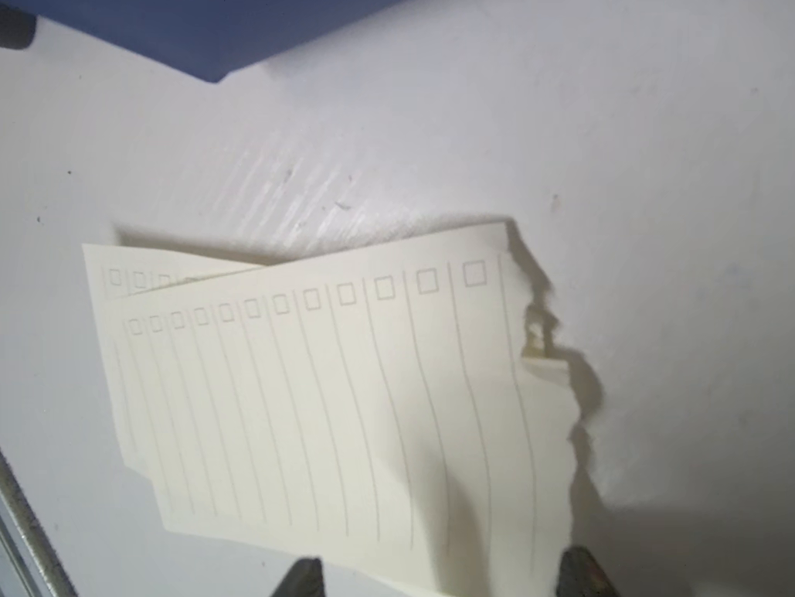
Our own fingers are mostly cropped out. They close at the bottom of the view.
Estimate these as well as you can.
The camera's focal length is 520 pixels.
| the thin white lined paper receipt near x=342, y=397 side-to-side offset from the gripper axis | left: 22 millimeters |
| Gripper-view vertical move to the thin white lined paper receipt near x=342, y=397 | up |
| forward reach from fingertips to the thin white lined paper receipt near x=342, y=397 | 38 millimeters |
